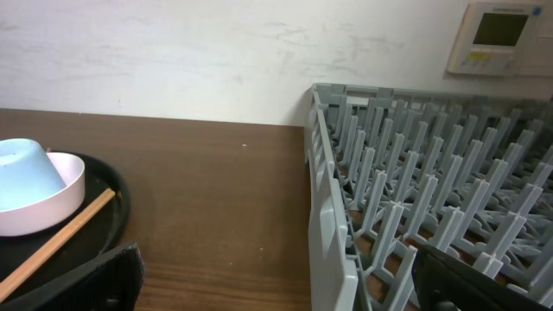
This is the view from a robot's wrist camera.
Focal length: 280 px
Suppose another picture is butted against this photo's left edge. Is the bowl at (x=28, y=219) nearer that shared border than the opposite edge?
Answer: Yes.
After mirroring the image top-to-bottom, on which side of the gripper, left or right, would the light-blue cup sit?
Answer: Left.
